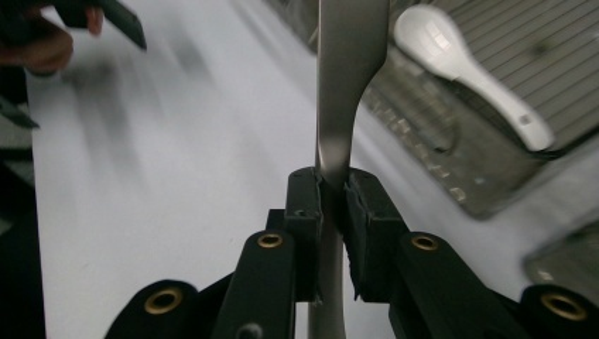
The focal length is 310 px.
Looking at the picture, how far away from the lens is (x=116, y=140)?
0.267 m

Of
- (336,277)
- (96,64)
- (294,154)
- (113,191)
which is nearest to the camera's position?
(336,277)

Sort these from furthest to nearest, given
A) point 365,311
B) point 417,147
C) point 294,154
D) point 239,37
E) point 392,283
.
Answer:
point 239,37 → point 294,154 → point 417,147 → point 365,311 → point 392,283

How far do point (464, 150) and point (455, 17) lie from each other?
0.166 metres

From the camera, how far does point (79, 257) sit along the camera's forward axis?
21.9cm

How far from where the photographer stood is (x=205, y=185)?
0.737 feet

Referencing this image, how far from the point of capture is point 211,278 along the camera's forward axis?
19.1cm

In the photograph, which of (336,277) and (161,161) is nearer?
(336,277)

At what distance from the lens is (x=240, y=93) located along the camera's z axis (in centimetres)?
26.1

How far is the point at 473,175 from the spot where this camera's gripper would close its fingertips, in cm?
8.9

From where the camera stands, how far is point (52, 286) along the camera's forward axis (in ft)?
0.696

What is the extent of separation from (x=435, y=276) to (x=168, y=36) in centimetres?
35.1

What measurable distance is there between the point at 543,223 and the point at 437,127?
0.271 feet

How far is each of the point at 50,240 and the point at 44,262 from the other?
16mm

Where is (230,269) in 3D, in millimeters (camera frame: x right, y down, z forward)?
(-42, 62, 191)

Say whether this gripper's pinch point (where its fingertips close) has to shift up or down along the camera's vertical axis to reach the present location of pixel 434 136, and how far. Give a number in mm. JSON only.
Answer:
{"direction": "up", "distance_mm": 24}

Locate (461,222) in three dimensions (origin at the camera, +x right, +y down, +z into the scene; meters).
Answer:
(0.093, 0.031, 0.176)

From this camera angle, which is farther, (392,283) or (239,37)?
(239,37)

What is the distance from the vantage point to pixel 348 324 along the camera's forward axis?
0.163 m

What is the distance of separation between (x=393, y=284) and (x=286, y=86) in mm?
210

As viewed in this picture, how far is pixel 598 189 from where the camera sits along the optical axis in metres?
0.172

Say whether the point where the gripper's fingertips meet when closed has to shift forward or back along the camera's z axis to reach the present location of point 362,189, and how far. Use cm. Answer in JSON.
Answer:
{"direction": "back", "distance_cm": 3.3}

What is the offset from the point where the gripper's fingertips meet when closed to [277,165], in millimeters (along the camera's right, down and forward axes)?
(-24, -9, 107)

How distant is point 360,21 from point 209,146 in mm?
183

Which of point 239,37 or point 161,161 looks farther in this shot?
point 239,37

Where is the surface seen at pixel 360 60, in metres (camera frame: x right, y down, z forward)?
(0.017, -0.029, 0.082)

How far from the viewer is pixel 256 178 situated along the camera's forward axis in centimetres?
21.8
